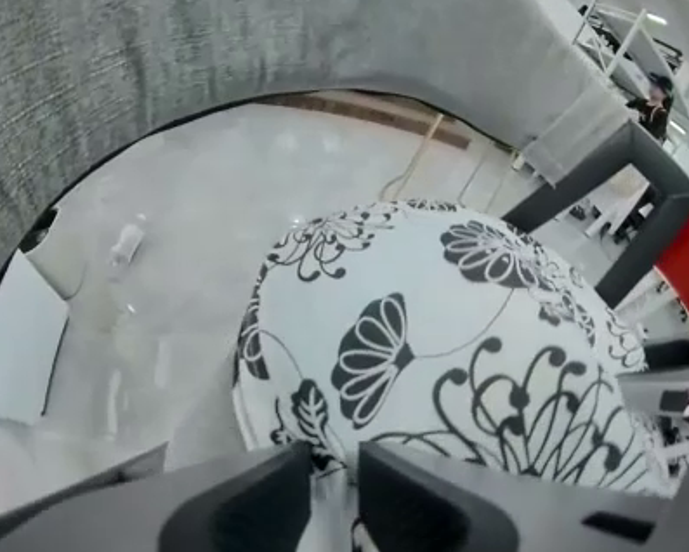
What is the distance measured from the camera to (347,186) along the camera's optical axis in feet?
3.65

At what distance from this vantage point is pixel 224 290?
0.64 meters

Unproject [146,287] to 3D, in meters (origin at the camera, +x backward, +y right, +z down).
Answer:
(-0.584, -0.511, 0.014)

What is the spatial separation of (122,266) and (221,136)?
0.89 meters

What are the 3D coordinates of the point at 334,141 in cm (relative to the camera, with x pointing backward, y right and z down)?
(-139.7, -5.4, -74.3)

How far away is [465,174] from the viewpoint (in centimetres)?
161.3

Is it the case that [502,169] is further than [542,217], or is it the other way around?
[502,169]

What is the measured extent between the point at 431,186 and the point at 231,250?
1056 millimetres

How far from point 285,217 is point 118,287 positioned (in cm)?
54.5

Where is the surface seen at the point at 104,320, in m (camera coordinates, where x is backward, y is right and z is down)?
(-0.496, -0.582, 0.086)

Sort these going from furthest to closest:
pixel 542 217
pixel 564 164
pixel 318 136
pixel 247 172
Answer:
pixel 318 136 > pixel 247 172 > pixel 542 217 > pixel 564 164

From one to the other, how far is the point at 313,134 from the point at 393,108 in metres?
0.81

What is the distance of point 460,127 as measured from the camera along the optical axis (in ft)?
6.70

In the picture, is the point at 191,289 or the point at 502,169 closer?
the point at 191,289

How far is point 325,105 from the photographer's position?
5.424 ft

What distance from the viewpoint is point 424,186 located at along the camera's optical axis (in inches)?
51.29

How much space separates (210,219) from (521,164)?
262.6 cm

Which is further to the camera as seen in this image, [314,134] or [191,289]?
[314,134]

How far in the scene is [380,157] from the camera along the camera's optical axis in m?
1.40

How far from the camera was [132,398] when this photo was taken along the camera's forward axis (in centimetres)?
42.1

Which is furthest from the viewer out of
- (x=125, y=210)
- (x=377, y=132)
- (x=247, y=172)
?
(x=377, y=132)

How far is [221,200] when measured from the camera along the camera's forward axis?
862 millimetres

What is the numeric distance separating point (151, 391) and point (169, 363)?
0.235ft
